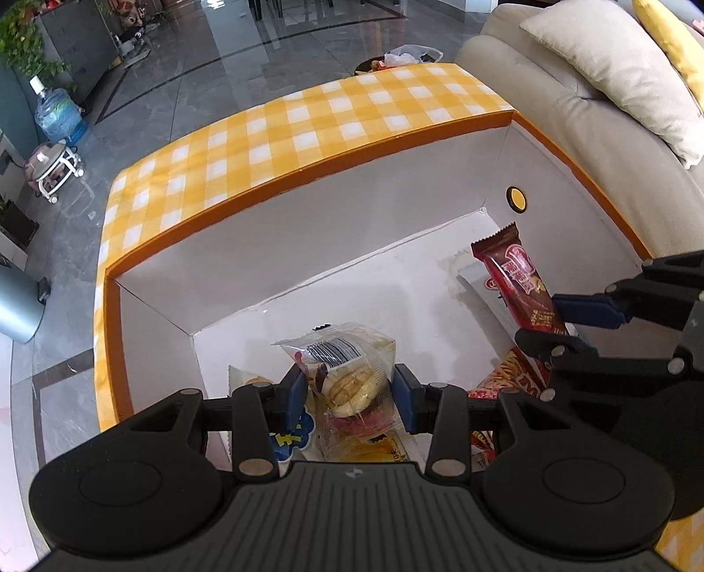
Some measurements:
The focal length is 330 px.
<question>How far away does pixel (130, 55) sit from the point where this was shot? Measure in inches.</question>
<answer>Approximately 79.2 in.</answer>
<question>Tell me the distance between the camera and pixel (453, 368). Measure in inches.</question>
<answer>Approximately 8.9 in.</answer>
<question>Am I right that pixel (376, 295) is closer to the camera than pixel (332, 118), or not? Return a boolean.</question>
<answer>True</answer>
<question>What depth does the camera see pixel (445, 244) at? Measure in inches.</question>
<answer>Approximately 10.7 in.</answer>
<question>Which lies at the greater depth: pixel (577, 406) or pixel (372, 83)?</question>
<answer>Pixel (372, 83).</answer>
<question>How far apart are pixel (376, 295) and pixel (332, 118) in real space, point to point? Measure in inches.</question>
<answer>Approximately 9.7 in.</answer>
